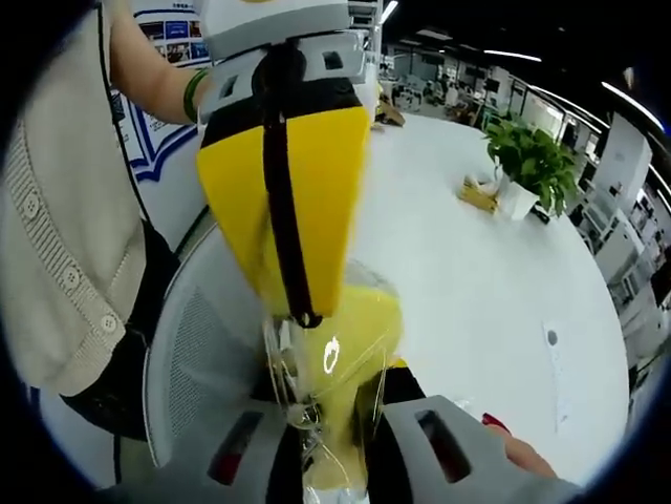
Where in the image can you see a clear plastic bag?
(289,383)

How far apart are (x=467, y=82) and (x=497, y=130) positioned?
5.508 m

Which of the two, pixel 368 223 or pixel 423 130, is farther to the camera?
pixel 423 130

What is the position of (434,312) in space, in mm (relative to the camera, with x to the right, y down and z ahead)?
(182, 120, 372)

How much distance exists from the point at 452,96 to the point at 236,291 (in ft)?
20.097

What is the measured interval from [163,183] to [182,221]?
0.369 meters

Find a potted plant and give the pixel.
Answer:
[529,158]

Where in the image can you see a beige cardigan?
[52, 231]

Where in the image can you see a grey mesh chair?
(199, 356)

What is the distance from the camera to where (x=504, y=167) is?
1.684 feet

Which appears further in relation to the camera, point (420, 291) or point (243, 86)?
point (420, 291)

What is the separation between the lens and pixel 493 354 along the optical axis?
0.988ft

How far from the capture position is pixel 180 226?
134.7 cm

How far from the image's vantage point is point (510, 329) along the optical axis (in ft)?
1.079

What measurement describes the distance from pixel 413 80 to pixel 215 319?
242.99 inches

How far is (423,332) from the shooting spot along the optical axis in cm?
34.7

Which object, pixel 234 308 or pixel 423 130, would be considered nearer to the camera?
pixel 234 308

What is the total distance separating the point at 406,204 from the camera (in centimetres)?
59.3

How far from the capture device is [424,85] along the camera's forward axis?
13.635 ft

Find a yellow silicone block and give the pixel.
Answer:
(341, 335)

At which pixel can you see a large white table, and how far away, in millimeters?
[471,282], 413 millimeters

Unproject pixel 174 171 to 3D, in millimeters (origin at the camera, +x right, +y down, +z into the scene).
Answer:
(-1112, -524, 1144)

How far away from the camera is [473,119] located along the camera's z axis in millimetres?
3919
